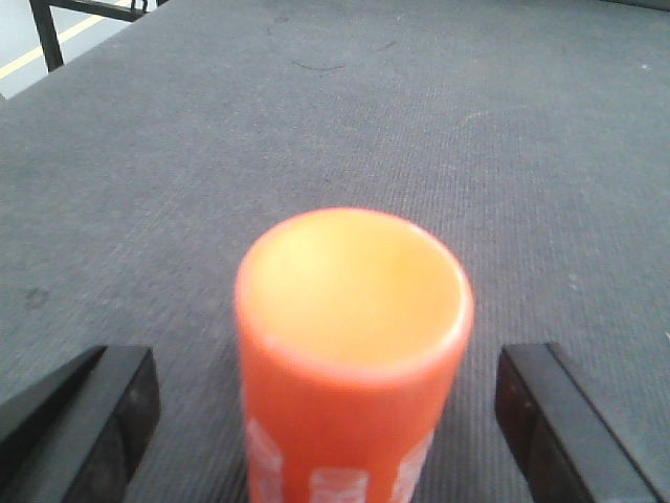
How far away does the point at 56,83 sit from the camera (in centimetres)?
28.2

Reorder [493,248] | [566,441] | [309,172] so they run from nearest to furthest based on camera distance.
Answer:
[566,441]
[493,248]
[309,172]

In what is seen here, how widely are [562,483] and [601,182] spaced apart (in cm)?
21.7

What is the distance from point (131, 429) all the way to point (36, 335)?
0.089 meters

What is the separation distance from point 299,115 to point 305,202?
0.074 meters

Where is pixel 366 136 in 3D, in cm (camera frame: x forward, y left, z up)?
(26.8, -2.2, 4.9)

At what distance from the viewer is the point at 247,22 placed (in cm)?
36.8

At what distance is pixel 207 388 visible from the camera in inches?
5.94

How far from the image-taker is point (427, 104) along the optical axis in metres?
0.301

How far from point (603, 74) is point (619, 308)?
0.743ft

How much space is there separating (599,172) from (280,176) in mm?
162

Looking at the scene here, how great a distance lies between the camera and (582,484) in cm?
7.0

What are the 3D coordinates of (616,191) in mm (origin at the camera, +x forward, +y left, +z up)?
(252, -141, 19)

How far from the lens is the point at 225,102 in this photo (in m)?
0.281

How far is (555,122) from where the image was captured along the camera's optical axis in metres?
0.299

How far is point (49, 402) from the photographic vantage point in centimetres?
8.3

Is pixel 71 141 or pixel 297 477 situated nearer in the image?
pixel 297 477

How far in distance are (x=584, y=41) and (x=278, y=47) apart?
23.9 centimetres

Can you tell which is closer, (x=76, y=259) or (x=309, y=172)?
(x=76, y=259)

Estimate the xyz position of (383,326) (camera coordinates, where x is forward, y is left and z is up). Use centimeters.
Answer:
(7.9, -0.9, -1.5)

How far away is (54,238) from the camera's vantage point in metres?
0.193

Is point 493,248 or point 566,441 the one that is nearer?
point 566,441

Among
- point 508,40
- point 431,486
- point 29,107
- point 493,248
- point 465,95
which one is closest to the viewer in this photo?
point 431,486
